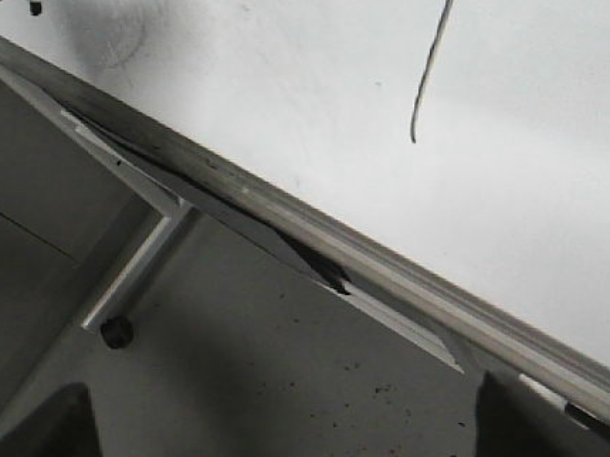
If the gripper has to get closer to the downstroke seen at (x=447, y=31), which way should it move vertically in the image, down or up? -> Up.
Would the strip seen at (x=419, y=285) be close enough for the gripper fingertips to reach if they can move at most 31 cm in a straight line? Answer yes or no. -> Yes.
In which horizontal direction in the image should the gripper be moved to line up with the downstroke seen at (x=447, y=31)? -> Right.
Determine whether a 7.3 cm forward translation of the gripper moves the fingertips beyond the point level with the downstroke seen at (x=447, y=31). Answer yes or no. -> No.
